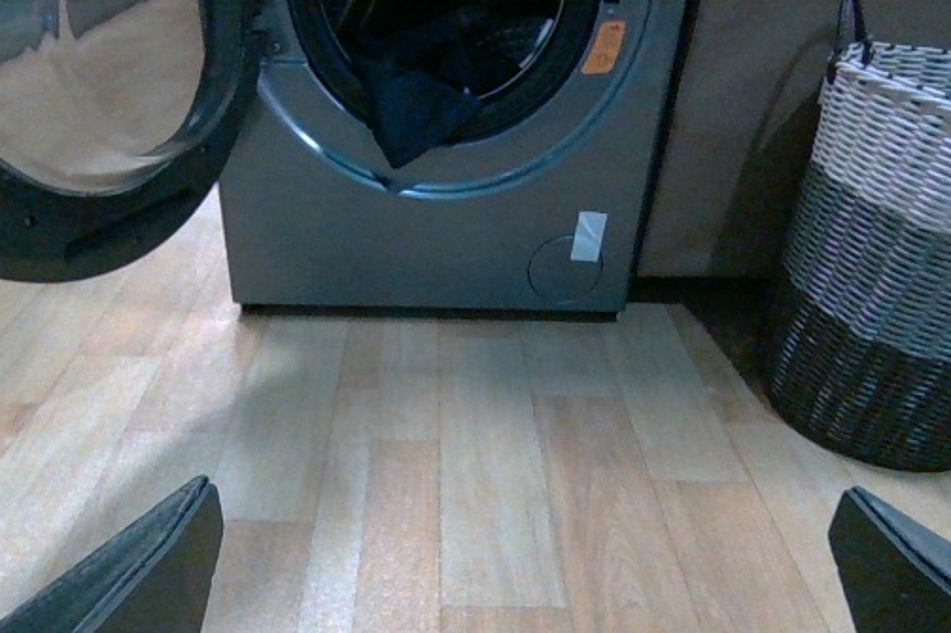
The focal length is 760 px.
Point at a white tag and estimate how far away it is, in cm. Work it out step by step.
Pixel: (590, 225)
Opposite edges: (584, 261), (593, 212)
Span in the image = √((593 − 584)² + (261 − 212)²) = 50 px
Physical span ≈ 7.5 cm
Distance from the camera = focal length × physical span ÷ span in the image = 760 × 7.5 ÷ 50 = 114.0 cm
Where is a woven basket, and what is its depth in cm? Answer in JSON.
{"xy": [910, 342], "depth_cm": 87.2}
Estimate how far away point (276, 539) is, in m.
0.810
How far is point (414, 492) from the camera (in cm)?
88.4
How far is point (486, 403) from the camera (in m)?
1.025
